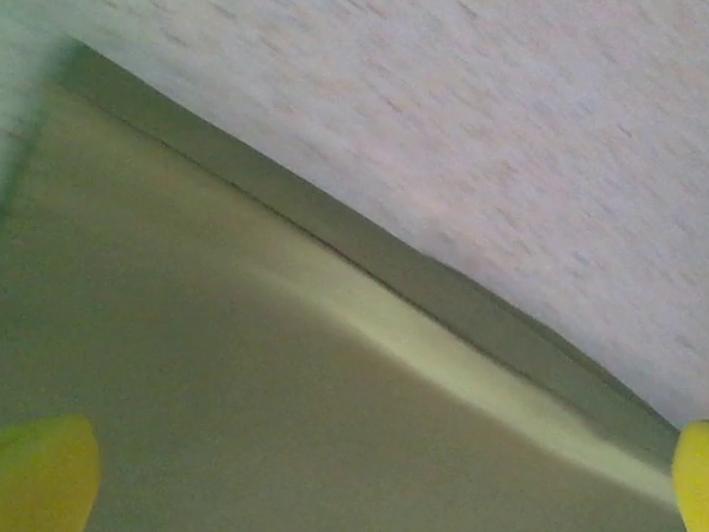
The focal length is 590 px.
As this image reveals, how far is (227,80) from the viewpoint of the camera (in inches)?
7.94

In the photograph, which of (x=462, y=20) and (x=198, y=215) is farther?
(x=462, y=20)

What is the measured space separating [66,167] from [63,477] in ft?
0.410

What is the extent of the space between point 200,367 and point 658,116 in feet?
0.852

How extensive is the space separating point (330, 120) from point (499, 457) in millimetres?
184

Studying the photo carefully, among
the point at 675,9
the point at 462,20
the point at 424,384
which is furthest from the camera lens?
the point at 675,9

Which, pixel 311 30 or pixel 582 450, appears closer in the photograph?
pixel 311 30

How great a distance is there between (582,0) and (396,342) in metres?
0.181

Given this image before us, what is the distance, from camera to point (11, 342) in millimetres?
188

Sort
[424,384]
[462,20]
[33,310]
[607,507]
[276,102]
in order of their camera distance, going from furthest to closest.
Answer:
[607,507], [424,384], [462,20], [276,102], [33,310]

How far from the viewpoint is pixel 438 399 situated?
0.266m

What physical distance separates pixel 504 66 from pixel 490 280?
0.096 meters

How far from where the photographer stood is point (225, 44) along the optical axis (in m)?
0.199

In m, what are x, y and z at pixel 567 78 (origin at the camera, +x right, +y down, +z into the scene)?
(0.101, -0.088, 0.267)

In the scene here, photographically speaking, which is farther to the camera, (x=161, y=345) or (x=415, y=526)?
(x=415, y=526)

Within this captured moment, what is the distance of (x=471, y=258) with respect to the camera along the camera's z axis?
26.1cm

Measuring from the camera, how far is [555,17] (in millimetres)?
257

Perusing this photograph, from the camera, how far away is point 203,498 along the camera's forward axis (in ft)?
0.743

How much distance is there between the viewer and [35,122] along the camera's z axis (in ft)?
0.589

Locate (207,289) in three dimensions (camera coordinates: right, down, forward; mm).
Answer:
(-53, 8, 213)

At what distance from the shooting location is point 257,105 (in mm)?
208

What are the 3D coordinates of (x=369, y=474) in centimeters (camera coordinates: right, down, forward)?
(0.7, 9.0, 25.8)

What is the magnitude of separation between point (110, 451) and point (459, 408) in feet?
0.487
